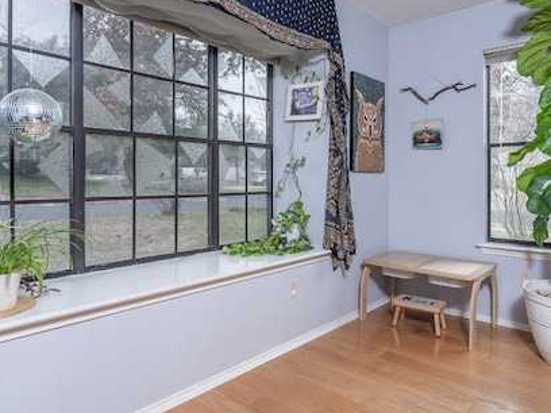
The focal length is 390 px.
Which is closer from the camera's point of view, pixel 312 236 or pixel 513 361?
pixel 513 361

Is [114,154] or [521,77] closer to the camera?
[114,154]

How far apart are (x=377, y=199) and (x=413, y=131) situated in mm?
695

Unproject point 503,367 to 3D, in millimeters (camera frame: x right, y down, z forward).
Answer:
(1405, 986, 2442)

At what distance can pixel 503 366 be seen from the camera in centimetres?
246

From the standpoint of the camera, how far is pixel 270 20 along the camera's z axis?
2.32 meters

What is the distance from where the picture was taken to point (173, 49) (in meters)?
2.44

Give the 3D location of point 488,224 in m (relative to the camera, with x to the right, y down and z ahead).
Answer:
(1.74, 0.14, 3.14)

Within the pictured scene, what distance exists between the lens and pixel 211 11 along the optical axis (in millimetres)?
2138

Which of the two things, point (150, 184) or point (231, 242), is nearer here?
point (150, 184)

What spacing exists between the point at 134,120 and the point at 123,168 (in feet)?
0.93

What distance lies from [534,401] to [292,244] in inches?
65.2

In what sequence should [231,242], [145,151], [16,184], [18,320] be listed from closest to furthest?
[18,320], [16,184], [145,151], [231,242]

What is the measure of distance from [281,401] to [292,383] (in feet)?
0.61

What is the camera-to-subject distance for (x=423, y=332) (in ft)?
9.84

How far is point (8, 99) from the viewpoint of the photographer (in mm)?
1540

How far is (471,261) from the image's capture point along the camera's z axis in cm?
319

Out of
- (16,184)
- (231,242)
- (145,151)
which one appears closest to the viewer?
(16,184)

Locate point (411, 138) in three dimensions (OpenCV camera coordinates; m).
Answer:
(1.24, -0.63, 3.48)

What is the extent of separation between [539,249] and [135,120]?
2.96 metres

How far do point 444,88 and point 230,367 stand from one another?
274cm

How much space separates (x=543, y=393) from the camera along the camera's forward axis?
2.15 meters

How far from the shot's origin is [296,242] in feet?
9.66
